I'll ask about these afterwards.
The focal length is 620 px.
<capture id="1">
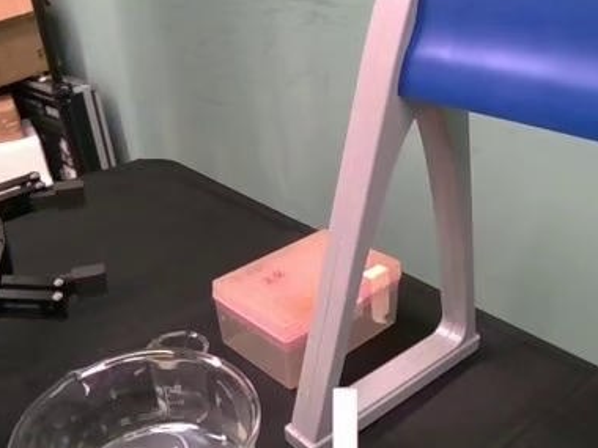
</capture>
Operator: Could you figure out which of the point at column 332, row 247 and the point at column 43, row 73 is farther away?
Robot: The point at column 43, row 73.
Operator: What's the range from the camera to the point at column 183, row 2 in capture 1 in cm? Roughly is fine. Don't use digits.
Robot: One hundred nineteen centimetres.
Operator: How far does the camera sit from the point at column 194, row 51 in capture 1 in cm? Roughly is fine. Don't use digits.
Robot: One hundred twenty-two centimetres.
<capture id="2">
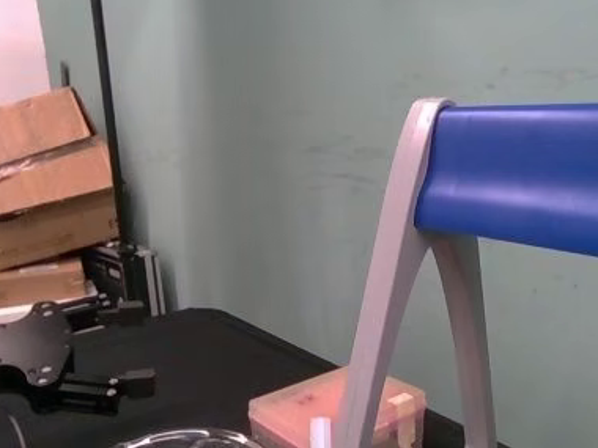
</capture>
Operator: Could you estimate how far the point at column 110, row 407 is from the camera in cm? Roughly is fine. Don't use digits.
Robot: Thirty-eight centimetres.
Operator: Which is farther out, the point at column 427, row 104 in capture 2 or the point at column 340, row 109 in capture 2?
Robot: The point at column 340, row 109 in capture 2.
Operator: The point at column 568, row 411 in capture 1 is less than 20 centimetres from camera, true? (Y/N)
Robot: N.
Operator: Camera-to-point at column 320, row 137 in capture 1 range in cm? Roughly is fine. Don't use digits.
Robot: One hundred centimetres.
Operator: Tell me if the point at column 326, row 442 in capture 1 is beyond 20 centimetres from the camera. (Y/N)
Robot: Y.
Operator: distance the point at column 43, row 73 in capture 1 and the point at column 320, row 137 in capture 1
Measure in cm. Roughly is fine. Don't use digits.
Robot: One hundred six centimetres.
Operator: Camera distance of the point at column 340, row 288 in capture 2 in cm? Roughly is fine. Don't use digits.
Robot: One hundred eight centimetres.
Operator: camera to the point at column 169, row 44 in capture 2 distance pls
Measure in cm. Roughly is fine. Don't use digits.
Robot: One hundred fifty-three centimetres.
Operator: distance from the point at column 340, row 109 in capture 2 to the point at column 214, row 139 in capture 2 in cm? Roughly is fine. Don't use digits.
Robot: Forty-six centimetres.
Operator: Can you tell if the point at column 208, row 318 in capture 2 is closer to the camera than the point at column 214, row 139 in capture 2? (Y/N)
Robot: Y.
